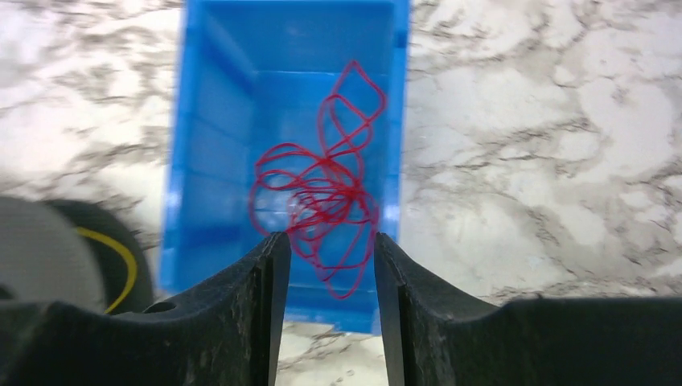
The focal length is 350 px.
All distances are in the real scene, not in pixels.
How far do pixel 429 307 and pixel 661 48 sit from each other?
396mm

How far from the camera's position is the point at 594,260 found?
12.08 inches

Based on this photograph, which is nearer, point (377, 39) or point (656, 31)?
point (377, 39)

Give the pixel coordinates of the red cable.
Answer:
(322, 201)

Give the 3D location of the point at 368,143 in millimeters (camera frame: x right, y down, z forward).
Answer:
(24, -48, 324)

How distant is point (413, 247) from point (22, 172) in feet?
1.328

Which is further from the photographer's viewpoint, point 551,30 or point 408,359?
point 551,30

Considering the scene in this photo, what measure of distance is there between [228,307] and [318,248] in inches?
9.76

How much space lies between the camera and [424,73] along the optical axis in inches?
12.97

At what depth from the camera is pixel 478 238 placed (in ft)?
1.038

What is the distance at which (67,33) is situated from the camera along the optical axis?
14.31 inches

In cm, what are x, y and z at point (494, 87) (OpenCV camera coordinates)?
(14.1, -10.1, 32.3)

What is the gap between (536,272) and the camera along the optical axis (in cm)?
31.0

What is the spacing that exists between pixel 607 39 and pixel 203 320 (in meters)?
0.405

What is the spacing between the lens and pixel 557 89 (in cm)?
31.8

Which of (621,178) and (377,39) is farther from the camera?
(621,178)

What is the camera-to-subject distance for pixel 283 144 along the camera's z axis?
0.331 m

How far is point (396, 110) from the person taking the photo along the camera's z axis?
218 millimetres

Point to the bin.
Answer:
[209,161]
